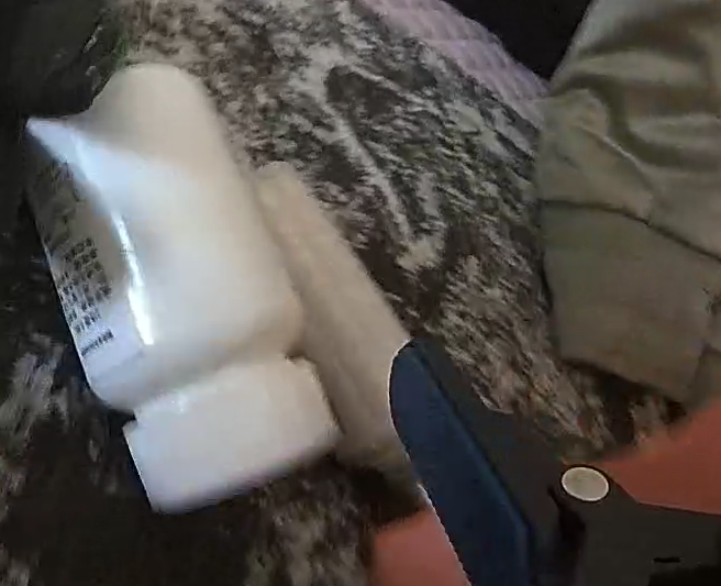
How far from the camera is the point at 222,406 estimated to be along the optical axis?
0.114 meters

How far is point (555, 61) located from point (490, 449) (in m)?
0.394

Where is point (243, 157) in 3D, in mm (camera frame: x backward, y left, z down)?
(-193, 34, -39)

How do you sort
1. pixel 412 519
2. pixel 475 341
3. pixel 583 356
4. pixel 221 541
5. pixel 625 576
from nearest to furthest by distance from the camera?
pixel 625 576 → pixel 221 541 → pixel 412 519 → pixel 475 341 → pixel 583 356

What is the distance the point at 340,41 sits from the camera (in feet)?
0.895

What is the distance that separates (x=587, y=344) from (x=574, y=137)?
3.23 inches

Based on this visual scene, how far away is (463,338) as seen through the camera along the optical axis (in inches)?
8.66

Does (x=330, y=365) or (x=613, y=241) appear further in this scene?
(x=613, y=241)

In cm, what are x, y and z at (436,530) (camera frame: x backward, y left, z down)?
(-14.6, -1.9, 5.3)

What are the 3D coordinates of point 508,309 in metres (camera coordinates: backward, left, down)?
(-0.247, -0.055, 0.007)

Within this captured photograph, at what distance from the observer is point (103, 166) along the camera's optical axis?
11.4 cm

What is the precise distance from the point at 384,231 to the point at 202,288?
112mm

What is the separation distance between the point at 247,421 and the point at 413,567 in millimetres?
61

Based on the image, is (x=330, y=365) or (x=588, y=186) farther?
(x=588, y=186)

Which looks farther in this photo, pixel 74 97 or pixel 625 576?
pixel 74 97

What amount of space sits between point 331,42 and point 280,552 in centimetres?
20.4

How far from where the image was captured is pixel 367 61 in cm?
27.8

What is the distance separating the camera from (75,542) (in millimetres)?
112

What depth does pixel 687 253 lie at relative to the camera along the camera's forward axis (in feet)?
0.891

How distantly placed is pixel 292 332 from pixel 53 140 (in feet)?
0.189

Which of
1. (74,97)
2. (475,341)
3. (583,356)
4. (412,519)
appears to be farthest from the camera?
(583,356)

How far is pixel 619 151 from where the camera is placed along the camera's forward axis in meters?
0.265

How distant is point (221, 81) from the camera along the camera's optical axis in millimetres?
205
